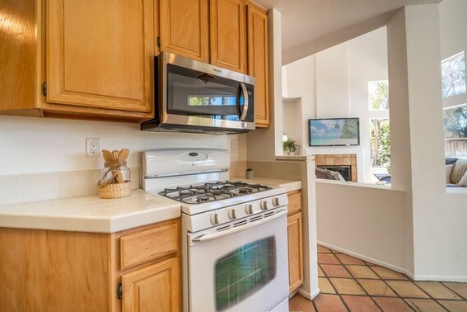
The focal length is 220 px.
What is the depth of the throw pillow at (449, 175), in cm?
350.0
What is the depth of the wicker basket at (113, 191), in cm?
119.5
